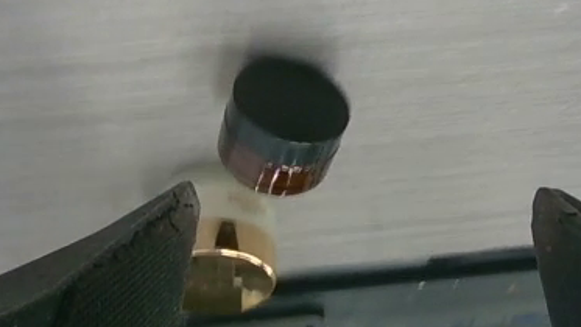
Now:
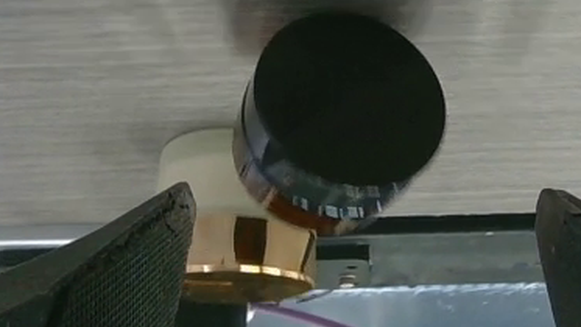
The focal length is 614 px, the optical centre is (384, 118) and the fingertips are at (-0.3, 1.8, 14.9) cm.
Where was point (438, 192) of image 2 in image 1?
[371, 231]
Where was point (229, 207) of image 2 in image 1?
[217, 215]
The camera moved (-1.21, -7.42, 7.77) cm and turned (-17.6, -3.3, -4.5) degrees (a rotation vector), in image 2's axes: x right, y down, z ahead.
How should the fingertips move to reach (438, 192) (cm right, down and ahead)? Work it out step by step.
Same point in image 1: (371, 231)
Lens distortion: small
Corrected for the turn = (371, 231) rotated by (17.6, 3.3, 4.5) degrees = (405, 41)
Parallax in y = 41 - 192 = -151 px
Pixels from centre = 41 - 118 = -77 px
Depth = (focal length * move down - pixels from centre * move ahead) / parallax = (614 * (-7.42) - (-77) * 7.77) / (-151) = (-4555.88 - (-598.29)) / (-151) = -3957.59 / (-151) = 26.2 cm
Right of the camera = (x - centre x) * depth / focal length = (438 - 384) * 26.2 / 614 = 2.3 cm
Down from the camera = (y - centre y) * depth / focal length = (192 - 118) * 26.2 / 614 = 3.2 cm
From the fingertips = (right, down, depth) - fingertips = (2.3, 3.2, 26.2) - (-0.3, 1.8, 14.9) = (2.6, 1.4, 11.3) cm
Would closing now pinch that exact spot? no
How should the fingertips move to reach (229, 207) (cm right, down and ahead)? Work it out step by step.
Same point in image 1: (217, 215)
Lens distortion: small
Corrected for the turn = (217, 215) rotated by (17.6, 3.3, 4.5) degrees = (255, 13)
Parallax in y = 13 - 207 = -194 px
Pixels from centre = 13 - 118 = -105 px
Depth = (focal length * move down - pixels from centre * move ahead) / parallax = (614 * (-7.42) - (-105) * 7.77) / (-194) = (-4555.88 - (-815.85)) / (-194) = -3740.03 / (-194) = 19.3 cm
Right of the camera = (x - centre x) * depth / focal length = (229 - 384) * 19.3 / 614 = -4.9 cm
Down from the camera = (y - centre y) * depth / focal length = (207 - 118) * 19.3 / 614 = 2.8 cm
From the fingertips = (right, down, depth) - fingertips = (-4.9, 2.8, 19.3) - (-0.3, 1.8, 14.9) = (-4.6, 1.0, 4.4) cm
Would closing now pinch that exact spot? no
